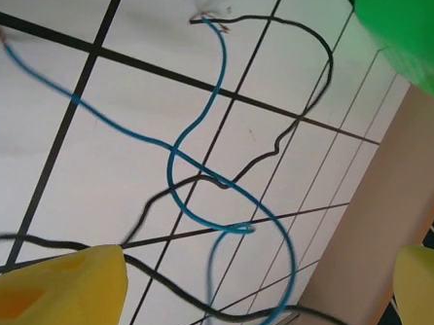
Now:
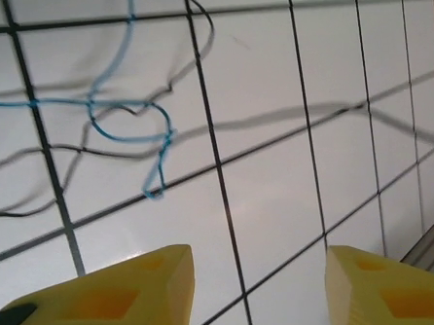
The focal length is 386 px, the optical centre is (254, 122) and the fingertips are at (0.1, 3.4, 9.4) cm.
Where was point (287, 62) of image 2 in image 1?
[271, 159]
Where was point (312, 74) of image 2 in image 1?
[281, 173]
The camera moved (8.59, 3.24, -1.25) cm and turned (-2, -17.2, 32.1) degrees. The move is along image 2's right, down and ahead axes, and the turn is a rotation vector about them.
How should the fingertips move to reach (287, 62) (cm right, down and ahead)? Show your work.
Match in image 1: (271, 159)
Lens distortion: small
With the camera's turn undone = (271, 159) rotated by (2, 17.2, -32.1) degrees = (401, 99)
Parallax in x = 401 − 287 = 114 px
Pixels from centre = 401 − 254 = 147 px
Depth = (focal length × move right − pixels from centre × move ahead) ÷ parallax = (386 × 8.59 − 147 × (-1.25)) ÷ 114 = (3315.74 − (-183.75)) ÷ 114 = 3499.49 ÷ 114 = 30.7 cm
Right of the camera = (x − centre x) × depth ÷ focal length = (287 − 254) × 30.7 ÷ 386 = 2.6 cm
Down from the camera = (y − centre y) × depth ÷ focal length = (62 − 122) × 30.7 ÷ 386 = -4.8 cm
From the fingertips = (right, down, depth) − fingertips = (2.6, -4.8, 30.7) − (0.1, 3.4, 9.4) = (2.5, -8.2, 21.3) cm
Between the fingers? no
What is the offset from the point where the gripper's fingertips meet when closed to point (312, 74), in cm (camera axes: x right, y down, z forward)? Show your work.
Match in image 1: (281, 173)
Lens distortion: small
With the camera's turn undone = (281, 173) rotated by (2, 17.2, -32.1) degrees = (419, 106)
Parallax in x = 419 − 312 = 107 px
Pixels from centre = 419 − 254 = 165 px
Depth = (focal length × move right − pixels from centre × move ahead) ÷ parallax = (386 × 8.59 − 165 × (-1.25)) ÷ 107 = (3315.74 − (-206.25)) ÷ 107 = 3521.99 ÷ 107 = 32.9 cm
Right of the camera = (x − centre x) × depth ÷ focal length = (312 − 254) × 32.9 ÷ 386 = 4.9 cm
Down from the camera = (y − centre y) × depth ÷ focal length = (74 − 122) × 32.9 ÷ 386 = -4.1 cm
From the fingertips = (right, down, depth) − fingertips = (4.9, -4.1, 32.9) − (0.1, 3.4, 9.4) = (4.8, -7.5, 23.5) cm
Between the fingers? no
